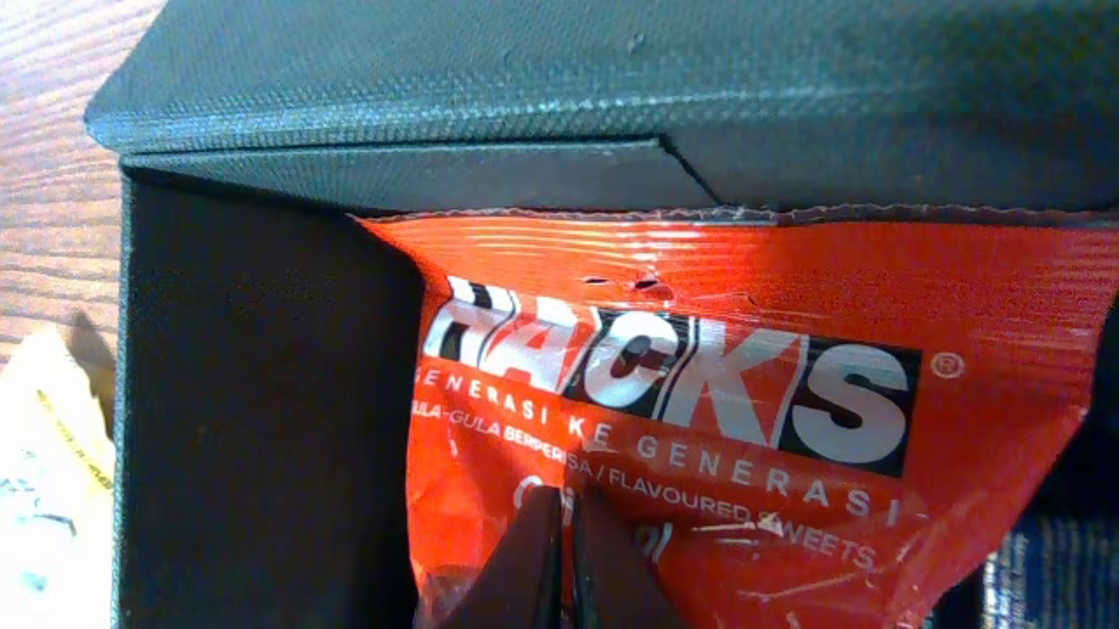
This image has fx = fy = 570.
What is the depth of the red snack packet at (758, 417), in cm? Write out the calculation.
Real size ≈ 10.1 cm
Endpoints: (413, 417), (1083, 417)
Size in pixels = 1083 − 413 = 670 px
Depth = focal length × real size / size in pixels = 570 × 10.1 / 670 = 8.6 cm
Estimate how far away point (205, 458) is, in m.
0.09
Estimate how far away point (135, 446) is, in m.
0.08
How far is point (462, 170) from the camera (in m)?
0.07
